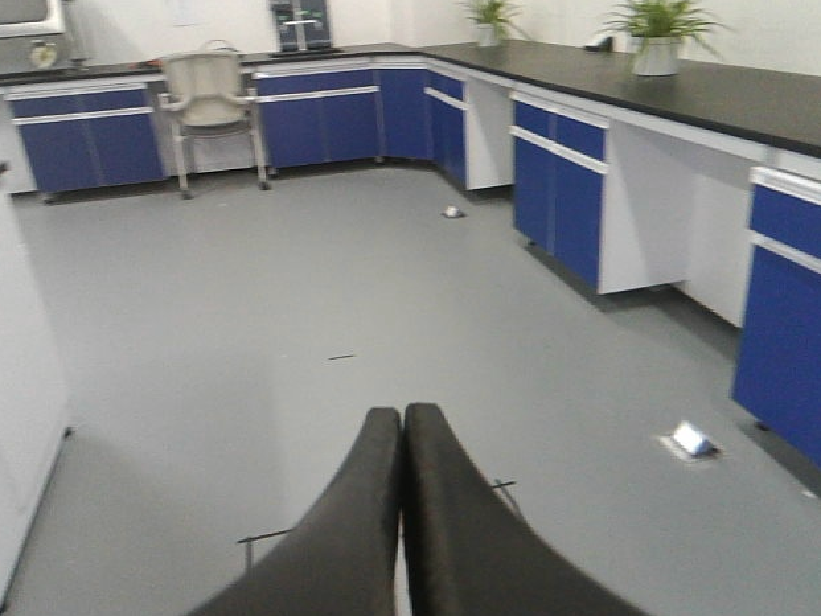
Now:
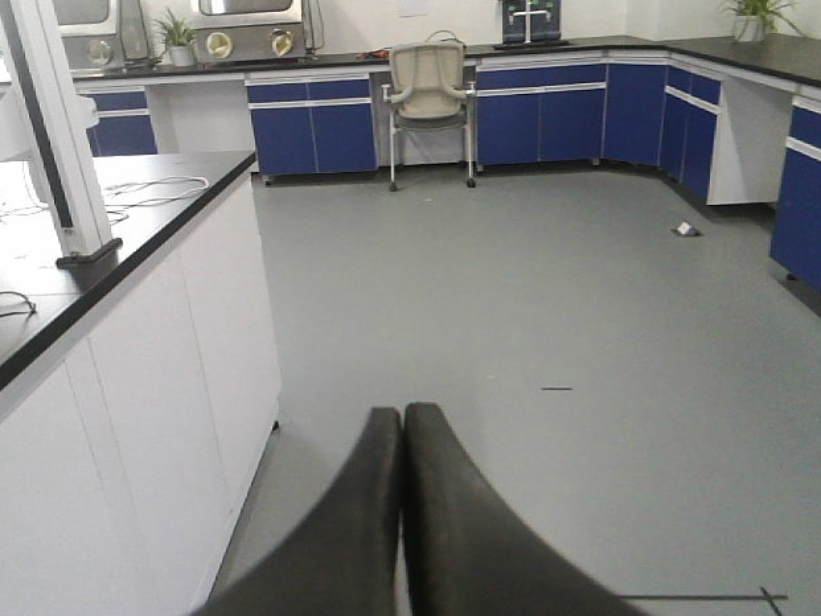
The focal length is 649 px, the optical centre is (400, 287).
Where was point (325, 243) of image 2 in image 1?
[114, 256]
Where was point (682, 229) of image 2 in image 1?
[450, 212]
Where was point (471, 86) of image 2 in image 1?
[251, 93]
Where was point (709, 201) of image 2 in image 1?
[468, 186]
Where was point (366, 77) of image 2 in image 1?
[143, 87]
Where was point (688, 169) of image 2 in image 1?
[452, 161]
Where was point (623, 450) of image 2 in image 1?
[395, 396]
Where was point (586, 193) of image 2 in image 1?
[370, 188]
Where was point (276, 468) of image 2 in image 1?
[69, 470]
